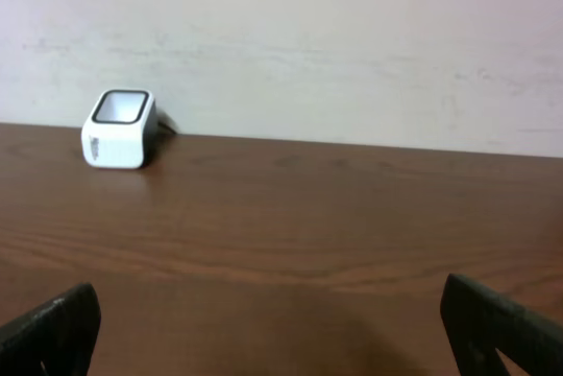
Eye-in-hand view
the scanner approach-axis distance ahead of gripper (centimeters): 39.3
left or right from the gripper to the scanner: left
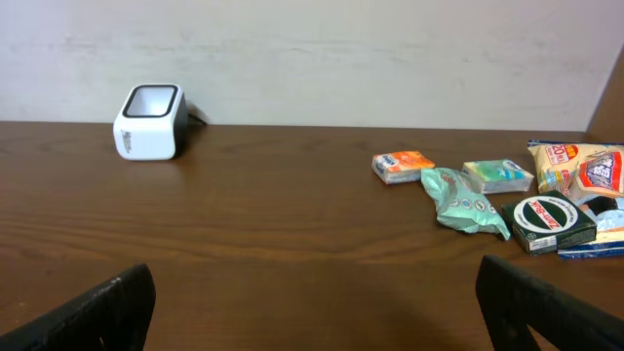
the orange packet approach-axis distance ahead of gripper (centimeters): 33.5
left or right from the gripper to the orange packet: right
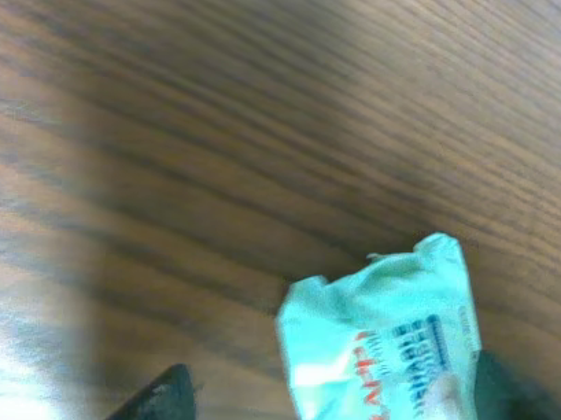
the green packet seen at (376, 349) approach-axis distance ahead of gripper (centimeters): 3.2
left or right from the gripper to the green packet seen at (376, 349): right
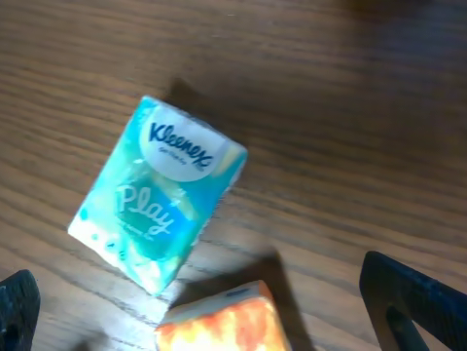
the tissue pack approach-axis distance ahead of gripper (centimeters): 4.3
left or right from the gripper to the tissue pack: left
